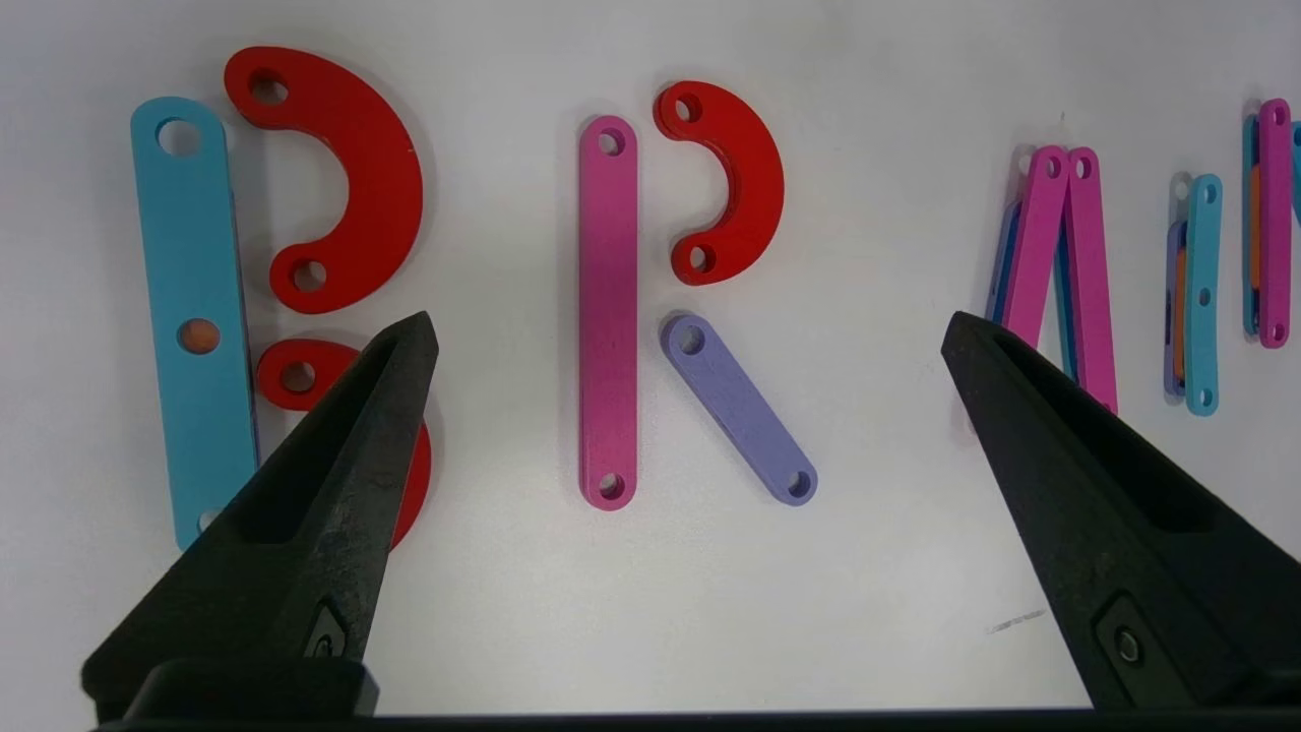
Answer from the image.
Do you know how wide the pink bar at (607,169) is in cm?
1.9 centimeters
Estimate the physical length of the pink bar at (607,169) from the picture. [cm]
12.9 centimeters
